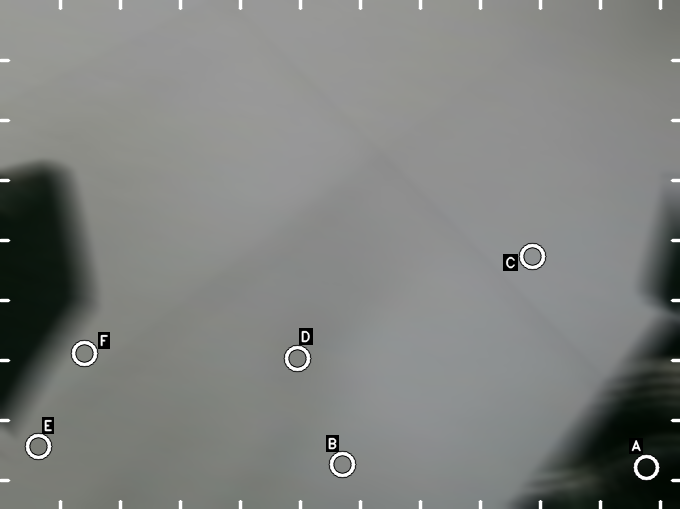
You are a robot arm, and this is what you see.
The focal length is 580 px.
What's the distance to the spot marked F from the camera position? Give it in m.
Approximately 0.166m
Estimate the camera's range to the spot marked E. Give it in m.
Approximately 0.155m
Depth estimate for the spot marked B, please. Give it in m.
Approximately 0.168m
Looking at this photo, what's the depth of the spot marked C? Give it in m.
Approximately 0.207m
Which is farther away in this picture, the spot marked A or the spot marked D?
The spot marked A
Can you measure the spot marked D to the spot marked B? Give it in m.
Approximately 0.033m
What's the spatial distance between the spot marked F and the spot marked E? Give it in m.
Approximately 0.027m
